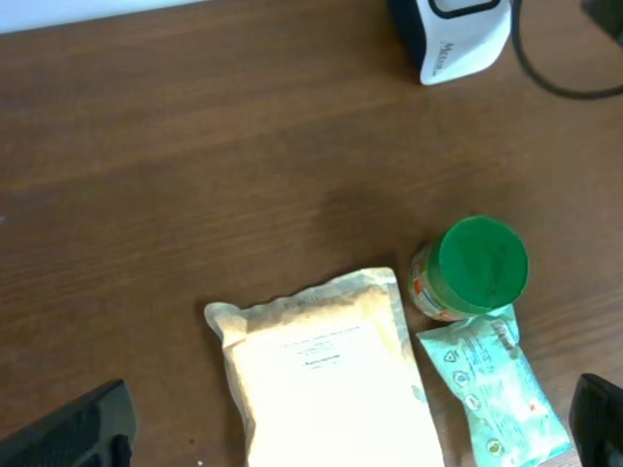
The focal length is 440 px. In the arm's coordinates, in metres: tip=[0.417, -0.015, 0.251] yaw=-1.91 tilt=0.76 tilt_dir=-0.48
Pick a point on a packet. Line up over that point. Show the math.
Packet: pixel (322, 369)
Spot straight below the gripper: (309, 386)
Error right in the picture: about 0.009 m
Error up in the picture: about 0.012 m
Picture right, in the arm's axes = (cos(yaw), sin(yaw)) = (cos(-1.91), sin(-1.91)) = (-0.333, -0.943)
Picture up, in the arm's axes = (-sin(yaw), cos(yaw)) = (0.943, -0.333)
Move = error right * picture right + error up * picture up = 0.009 * (-0.333, -0.943) + 0.012 * (0.943, -0.333) = (0.008, -0.012) m
New position = tip + move = (0.417, -0.015) + (0.008, -0.012) = (0.425, -0.027) m
Length of the move = sqrt(0.008^2 + (-0.012)^2) = 0.014 m
Already lined up (within 0.02 m)? 0.014 < 0.02, so yes
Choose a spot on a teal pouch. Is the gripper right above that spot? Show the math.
Teal pouch: pixel (520, 436)
Spot straight below the gripper: (309, 386)
Error right in the picture: about 0.153 m
Error up in the picture: about -0.035 m
Picture right, in the arm's axes = (cos(yaw), sin(yaw)) = (cos(-1.91), sin(-1.91)) = (-0.333, -0.943)
Picture up, in the arm's axes = (-sin(yaw), cos(yaw)) = (0.943, -0.333)
Move = error right * picture right + error up * picture up = 0.153 * (-0.333, -0.943) + (-0.035) * (0.943, -0.333) = (-0.084, -0.133) m
New position = tip + move = (0.417, -0.015) + (-0.084, -0.133) = (0.333, -0.148) m
Length of the move = sqrt((-0.084)^2 + (-0.133)^2) = 0.157 m
Lined up (within 0.02 m)? 0.157 >= 0.02, so no
